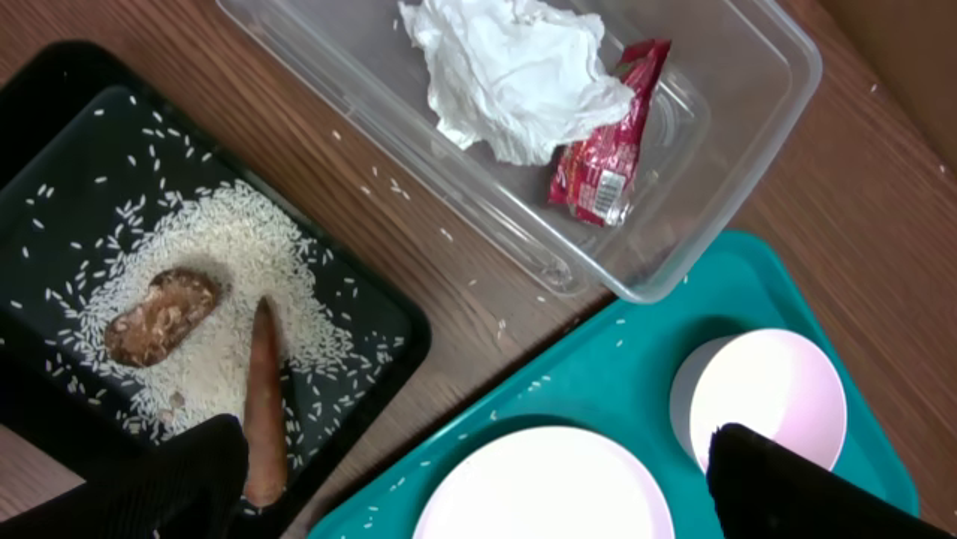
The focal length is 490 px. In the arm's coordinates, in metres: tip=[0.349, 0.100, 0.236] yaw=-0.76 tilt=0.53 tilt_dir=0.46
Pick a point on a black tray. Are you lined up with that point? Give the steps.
Black tray: pixel (75, 81)
Where the gripper would land: (407, 333)
Offset right in the image ≈ -0.201 m
Offset up in the image ≈ 0.150 m
Image right, in the arm's axes = (cos(yaw), sin(yaw)) = (cos(-0.76), sin(-0.76)) = (0.725, -0.689)
Image up, in the arm's axes = (-sin(yaw), cos(yaw)) = (0.689, 0.725)
Move = offset right × image right + offset up × image up = -0.201 × (0.725, -0.689) + 0.150 × (0.689, 0.725) = (-0.042, 0.247) m
Target = tip + move = (0.349, 0.100) + (-0.042, 0.247) = (0.307, 0.347) m
Length of the move = √((-0.042)² + 0.247²) = 0.251 m
Lined up (within 0.02 m)? 0.251 ≥ 0.02, so no
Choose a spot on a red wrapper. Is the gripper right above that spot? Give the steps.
Red wrapper: pixel (592, 178)
Where the gripper would land: (407, 333)
Offset right in the image ≈ 0.122 m
Offset up in the image ≈ 0.107 m
Image right, in the arm's axes = (cos(yaw), sin(yaw)) = (cos(-0.76), sin(-0.76)) = (0.725, -0.689)
Image up, in the arm's axes = (-sin(yaw), cos(yaw)) = (0.689, 0.725)
Move = offset right × image right + offset up × image up = 0.122 × (0.725, -0.689) + 0.107 × (0.689, 0.725) = (0.162, -0.006) m
Target = tip + move = (0.349, 0.100) + (0.162, -0.006) = (0.511, 0.094) m
Length of the move = √(0.162² + (-0.006)²) = 0.162 m
Lined up (within 0.02 m)? 0.162 ≥ 0.02, so no
